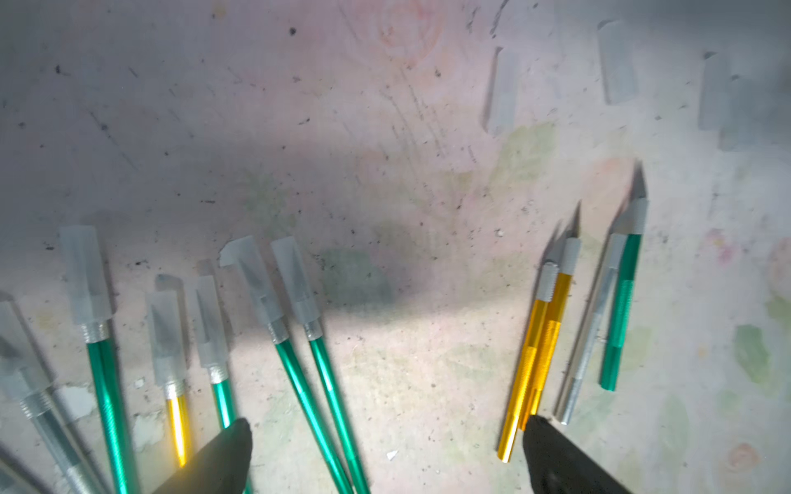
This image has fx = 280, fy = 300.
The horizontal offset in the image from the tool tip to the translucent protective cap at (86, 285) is thirteen centimetres left.
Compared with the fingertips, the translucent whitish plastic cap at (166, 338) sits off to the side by ten centimetres left.
